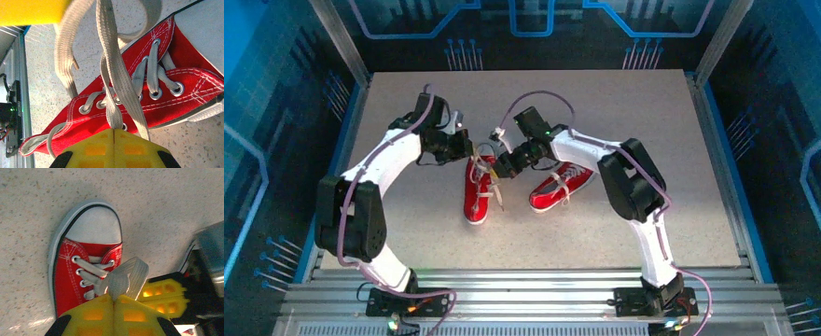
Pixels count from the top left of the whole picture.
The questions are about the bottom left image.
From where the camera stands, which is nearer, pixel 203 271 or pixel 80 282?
pixel 203 271

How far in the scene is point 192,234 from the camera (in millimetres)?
313

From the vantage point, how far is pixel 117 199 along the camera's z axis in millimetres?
207

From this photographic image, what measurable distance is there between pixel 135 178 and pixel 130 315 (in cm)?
21.3

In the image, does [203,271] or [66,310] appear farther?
[66,310]

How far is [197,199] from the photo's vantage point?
12.05 inches

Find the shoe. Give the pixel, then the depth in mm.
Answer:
(71, 280), 159 mm

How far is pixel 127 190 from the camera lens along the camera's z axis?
0.699 feet

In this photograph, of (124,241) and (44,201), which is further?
(124,241)

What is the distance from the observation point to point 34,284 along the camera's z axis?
16.6 centimetres

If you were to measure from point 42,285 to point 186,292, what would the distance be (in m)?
0.164

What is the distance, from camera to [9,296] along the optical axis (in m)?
0.155

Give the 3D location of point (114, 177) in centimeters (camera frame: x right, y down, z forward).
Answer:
(0.4, -11.0, 20.0)

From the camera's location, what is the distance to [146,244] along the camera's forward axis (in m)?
0.247

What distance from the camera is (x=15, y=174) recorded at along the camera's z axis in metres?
0.144

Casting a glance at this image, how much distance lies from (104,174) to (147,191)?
83 millimetres

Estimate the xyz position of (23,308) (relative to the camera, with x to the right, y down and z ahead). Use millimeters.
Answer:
(-107, 69, 163)

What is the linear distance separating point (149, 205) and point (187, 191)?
0.114 meters
